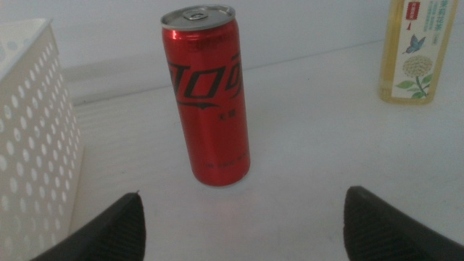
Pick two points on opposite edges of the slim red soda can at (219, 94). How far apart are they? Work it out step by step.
Physical span ≈ 5.1 cm
Opposite edges: (176, 100), (243, 91)
Span in pixels = √((243 − 176)² + (100 − 91)²) = 68 px
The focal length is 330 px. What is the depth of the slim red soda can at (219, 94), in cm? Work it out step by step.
Distance = focal length × physical span / span in pixels = 330 × 5.1 / 68 = 24.7 cm
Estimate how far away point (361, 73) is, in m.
0.48
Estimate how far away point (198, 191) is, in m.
0.30
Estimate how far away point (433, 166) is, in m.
0.30
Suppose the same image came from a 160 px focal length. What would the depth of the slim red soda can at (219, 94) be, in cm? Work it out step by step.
Distance = focal length × physical span / span in pixels = 160 × 5.1 / 68 = 12.0 cm
